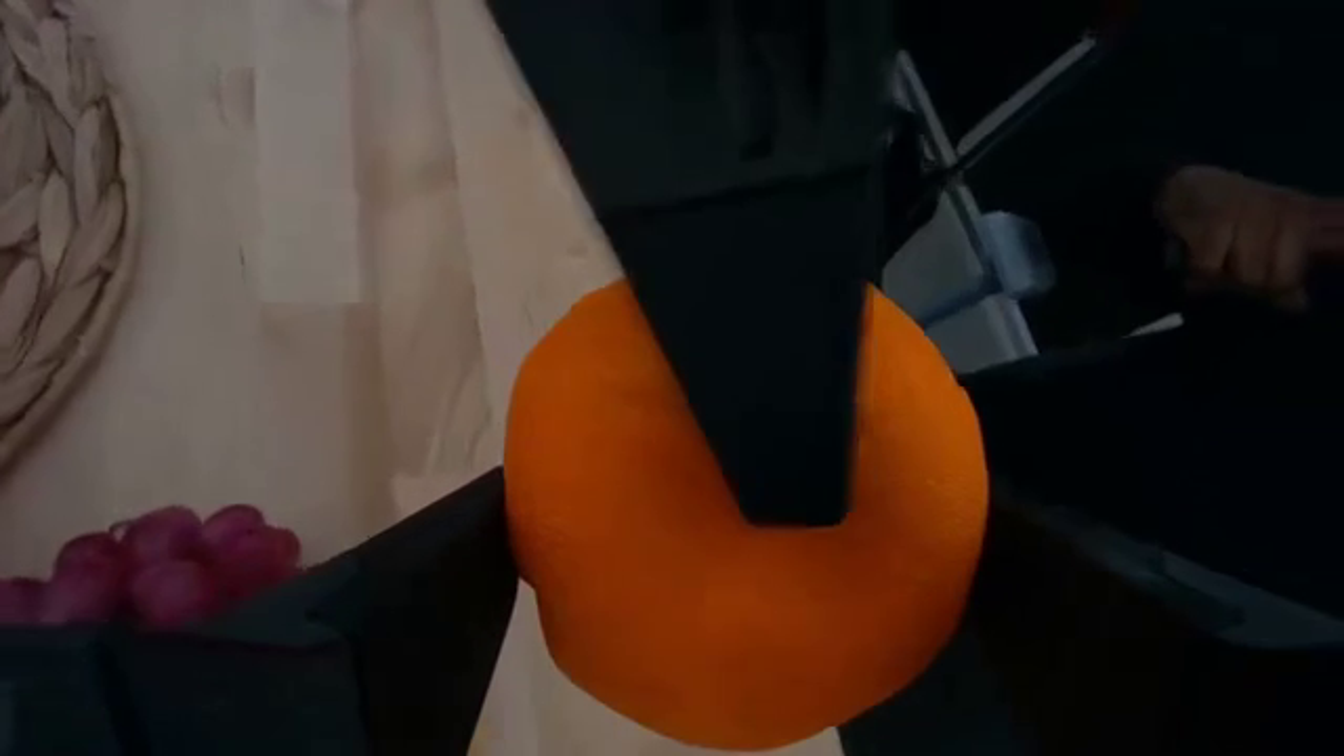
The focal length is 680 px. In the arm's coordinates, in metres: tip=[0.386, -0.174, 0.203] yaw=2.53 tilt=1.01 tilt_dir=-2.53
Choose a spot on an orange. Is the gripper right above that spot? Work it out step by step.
Orange: at (736, 628)
Where the gripper would land: (739, 502)
Gap right in the image ≈ -0.010 m
Gap up in the image ≈ -0.024 m
Image right, in the arm's axes = (cos(yaw), sin(yaw)) = (cos(2.53), sin(2.53)) = (-0.819, 0.574)
Image up, in the arm's axes = (-sin(yaw), cos(yaw)) = (-0.574, -0.819)
Move = gap right × image right + gap up × image up = -0.010 × (-0.819, 0.574) + (-0.024) × (-0.574, -0.819) = (0.022, 0.014) m
Target = tip + move = (0.386, -0.174) + (0.022, 0.014) = (0.408, -0.160) m
Distance to move = √(0.022² + 0.014²) = 0.026 m
Lined up (within 0.02 m)? 0.026 ≥ 0.02, so no
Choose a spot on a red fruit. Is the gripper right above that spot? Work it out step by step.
Red fruit: at (175, 589)
Where the gripper would land: (739, 502)
Gap right in the image ≈ -0.093 m
Gap up in the image ≈ 0.012 m, after correcting for the viewing angle (in raw pixels, the point is below the landing spot)
Image right, in the arm's axes = (cos(yaw), sin(yaw)) = (cos(2.53), sin(2.53)) = (-0.819, 0.574)
Image up, in the arm's axes = (-sin(yaw), cos(yaw)) = (-0.574, -0.819)
Move = gap right × image right + gap up × image up = -0.093 × (-0.819, 0.574) + 0.012 × (-0.574, -0.819) = (0.069, -0.063) m
Target = tip + move = (0.386, -0.174) + (0.069, -0.063) = (0.455, -0.237) m
Distance to move = √(0.069² + (-0.063)²) = 0.093 m
Lined up (within 0.02 m)? 0.093 ≥ 0.02, so no
